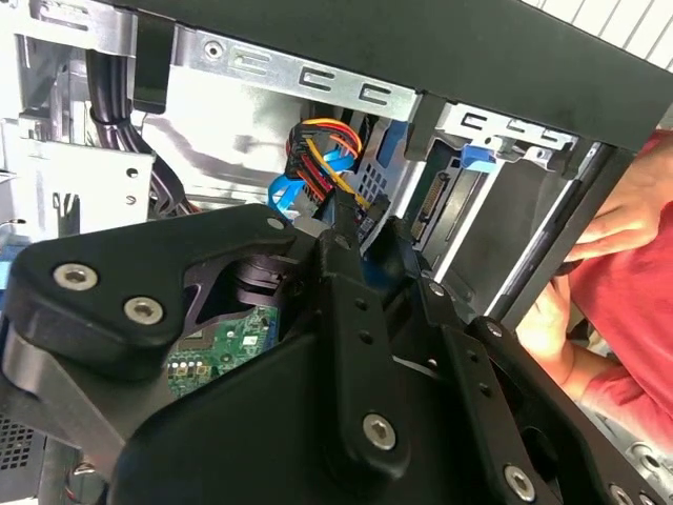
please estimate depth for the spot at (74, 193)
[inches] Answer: 5.2 inches.
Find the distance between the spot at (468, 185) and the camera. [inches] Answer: 8.2 inches.
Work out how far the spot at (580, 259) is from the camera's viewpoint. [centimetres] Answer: 48.3 centimetres.
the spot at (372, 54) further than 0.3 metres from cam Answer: Nope.
